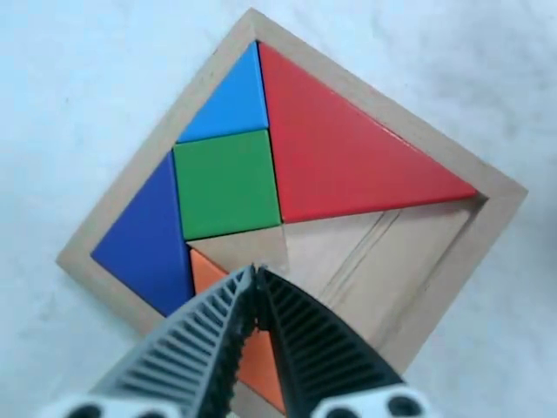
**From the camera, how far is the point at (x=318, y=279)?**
The depth is 14.2 cm.

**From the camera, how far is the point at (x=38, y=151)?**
The depth is 15.8 cm.

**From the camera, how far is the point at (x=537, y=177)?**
The depth is 14.2 cm.

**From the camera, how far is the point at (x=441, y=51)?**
The depth is 15.1 cm.

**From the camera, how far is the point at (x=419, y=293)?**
The depth is 13.9 cm.

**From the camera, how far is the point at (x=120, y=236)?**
The depth is 14.1 cm.

